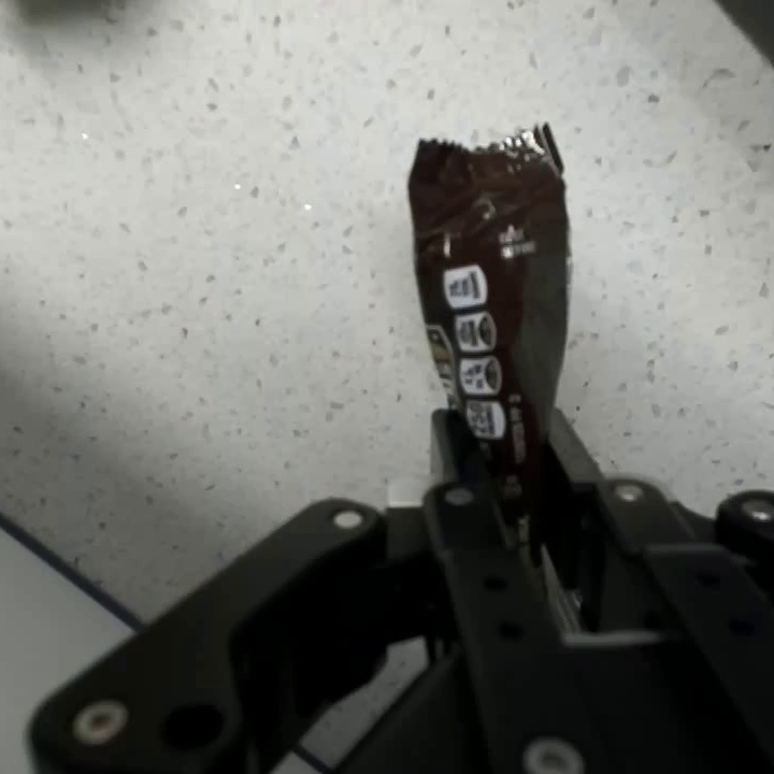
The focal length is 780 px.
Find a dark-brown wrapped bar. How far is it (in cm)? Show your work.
Pixel: (493, 306)
Edges: (424, 321), (567, 309)
Size in pixels = √((567 − 424)² + (321 − 309)²) = 144 px
Physical size ≈ 2.6 cm
Depth = focal length × physical size ÷ size in pixels = 780 × 2.6 ÷ 144 = 14.1 cm
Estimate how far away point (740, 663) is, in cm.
8.1
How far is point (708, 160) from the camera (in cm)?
19.4
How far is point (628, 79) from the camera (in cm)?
19.0
